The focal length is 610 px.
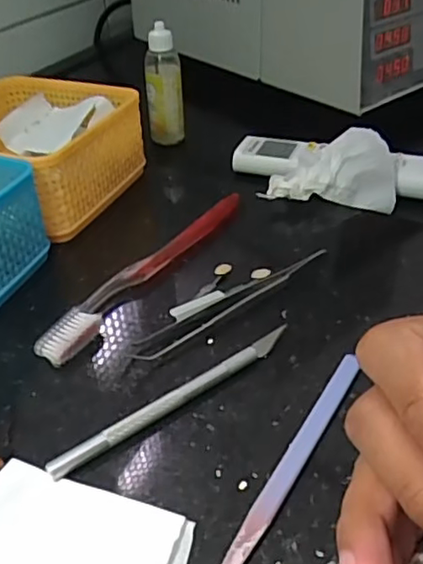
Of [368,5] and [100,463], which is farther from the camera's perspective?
[368,5]

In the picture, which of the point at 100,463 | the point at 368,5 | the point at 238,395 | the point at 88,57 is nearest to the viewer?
the point at 100,463

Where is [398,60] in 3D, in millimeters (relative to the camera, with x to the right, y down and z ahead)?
(175, -208, 564)

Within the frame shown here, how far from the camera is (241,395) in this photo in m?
0.29

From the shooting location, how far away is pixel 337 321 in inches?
13.28

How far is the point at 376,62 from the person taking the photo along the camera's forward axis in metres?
0.54

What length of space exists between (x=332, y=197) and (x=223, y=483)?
0.794 feet

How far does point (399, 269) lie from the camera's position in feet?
1.23

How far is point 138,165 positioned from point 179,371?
8.58 inches

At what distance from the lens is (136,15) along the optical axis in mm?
735

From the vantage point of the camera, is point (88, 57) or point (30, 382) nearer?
point (30, 382)

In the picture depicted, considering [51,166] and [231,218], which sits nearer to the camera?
[51,166]

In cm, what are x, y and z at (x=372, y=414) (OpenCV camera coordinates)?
(4.8, 3.9, 18.0)

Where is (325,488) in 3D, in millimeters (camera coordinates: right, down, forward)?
(48, 86, 255)

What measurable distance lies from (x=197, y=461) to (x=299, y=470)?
45 millimetres

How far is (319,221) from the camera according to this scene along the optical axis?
43.9 cm

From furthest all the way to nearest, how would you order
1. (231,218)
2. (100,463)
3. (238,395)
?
(231,218)
(238,395)
(100,463)

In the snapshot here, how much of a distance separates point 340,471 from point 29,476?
0.436 feet

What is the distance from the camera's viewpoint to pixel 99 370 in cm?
31.5

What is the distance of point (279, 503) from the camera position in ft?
0.81

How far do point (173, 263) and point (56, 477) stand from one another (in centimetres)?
16.2

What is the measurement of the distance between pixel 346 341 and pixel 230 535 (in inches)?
4.90

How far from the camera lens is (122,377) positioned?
1.018 feet
